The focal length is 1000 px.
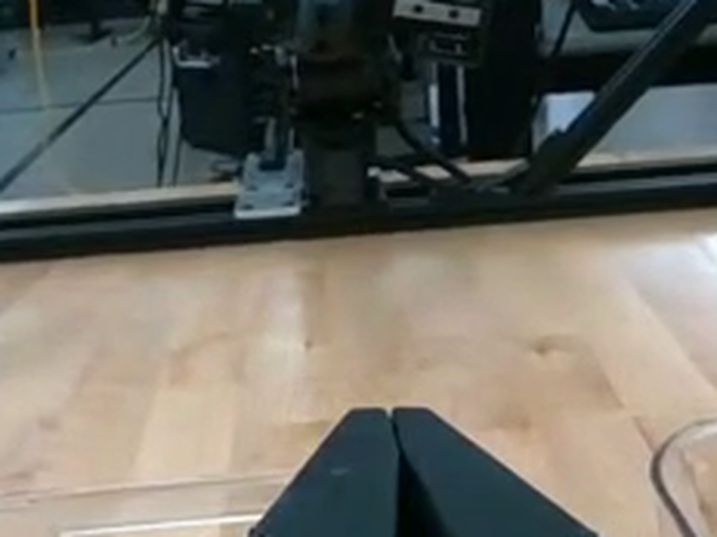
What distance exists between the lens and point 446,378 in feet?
1.752

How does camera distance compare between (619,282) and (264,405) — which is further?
(619,282)

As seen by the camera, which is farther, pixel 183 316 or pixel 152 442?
pixel 183 316

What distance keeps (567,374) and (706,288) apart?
0.146 meters

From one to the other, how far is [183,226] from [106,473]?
1.094 ft

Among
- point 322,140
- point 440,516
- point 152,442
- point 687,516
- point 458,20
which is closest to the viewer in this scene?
point 440,516

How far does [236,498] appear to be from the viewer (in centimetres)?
43.6

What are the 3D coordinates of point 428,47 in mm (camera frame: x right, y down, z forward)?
(39, -127, 588)

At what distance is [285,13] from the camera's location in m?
0.566

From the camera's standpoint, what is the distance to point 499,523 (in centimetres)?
7.8

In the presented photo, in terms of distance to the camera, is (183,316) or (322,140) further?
(322,140)

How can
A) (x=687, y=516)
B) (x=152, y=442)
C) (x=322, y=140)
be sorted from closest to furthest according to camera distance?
(x=687, y=516), (x=152, y=442), (x=322, y=140)

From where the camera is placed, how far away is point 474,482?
0.282 feet

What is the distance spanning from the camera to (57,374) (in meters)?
0.569

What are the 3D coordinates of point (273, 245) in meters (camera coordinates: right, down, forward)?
(-0.065, -0.017, 0.758)

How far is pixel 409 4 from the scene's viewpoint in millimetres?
583

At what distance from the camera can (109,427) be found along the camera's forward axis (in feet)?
1.663

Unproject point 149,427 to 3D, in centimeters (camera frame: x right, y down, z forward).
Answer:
(-10.7, 8.1, 50.4)

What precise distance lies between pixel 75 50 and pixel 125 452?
5158 mm

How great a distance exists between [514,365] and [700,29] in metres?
0.345

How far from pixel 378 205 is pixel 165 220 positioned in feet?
0.550

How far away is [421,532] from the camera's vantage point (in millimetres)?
86
